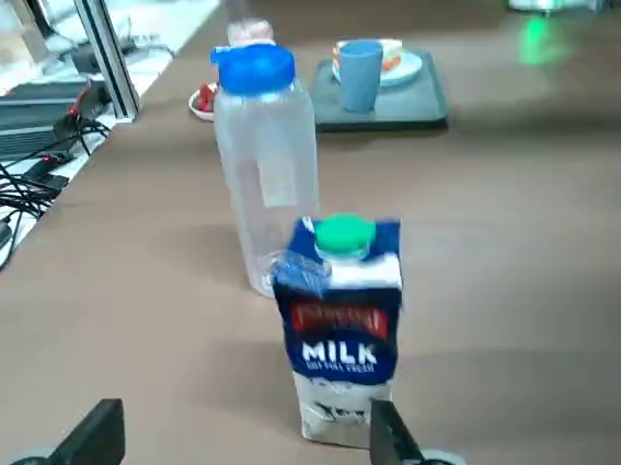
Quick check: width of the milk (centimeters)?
7.0

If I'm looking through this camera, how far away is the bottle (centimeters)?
38.2

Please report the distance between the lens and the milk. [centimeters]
26.2

